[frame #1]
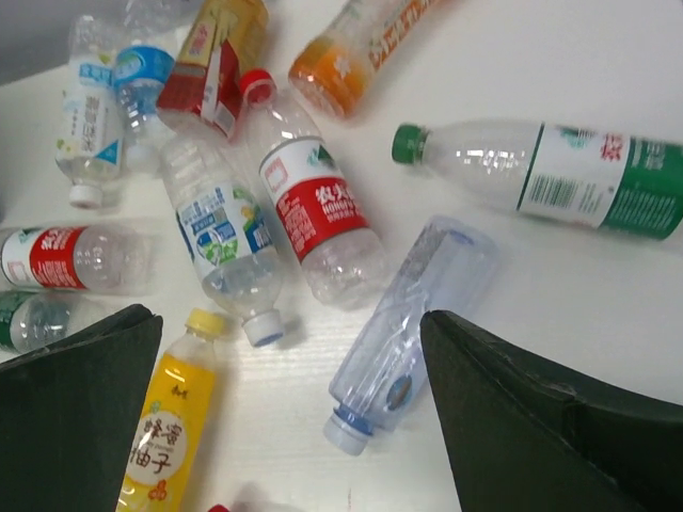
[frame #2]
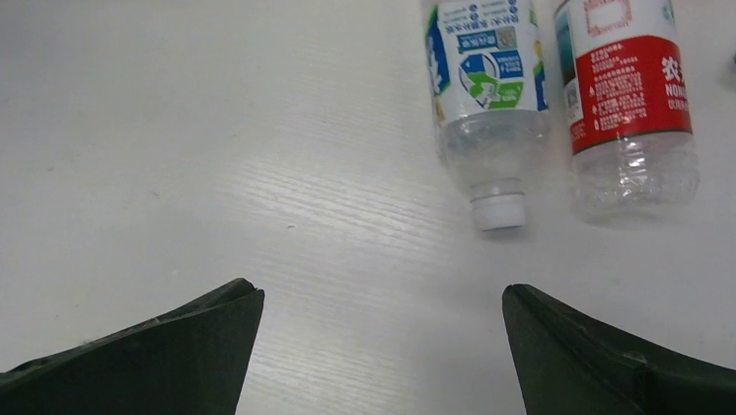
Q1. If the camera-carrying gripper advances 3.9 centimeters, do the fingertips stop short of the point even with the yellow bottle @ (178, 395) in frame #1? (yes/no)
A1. yes

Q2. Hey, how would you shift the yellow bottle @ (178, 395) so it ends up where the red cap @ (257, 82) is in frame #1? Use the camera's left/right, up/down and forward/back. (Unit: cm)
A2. right 5.8 centimeters, then up 26.5 centimeters, then forward 5.1 centimeters

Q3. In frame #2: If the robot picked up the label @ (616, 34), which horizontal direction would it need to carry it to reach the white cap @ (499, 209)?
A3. left

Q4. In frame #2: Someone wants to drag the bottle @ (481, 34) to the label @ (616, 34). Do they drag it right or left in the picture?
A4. right

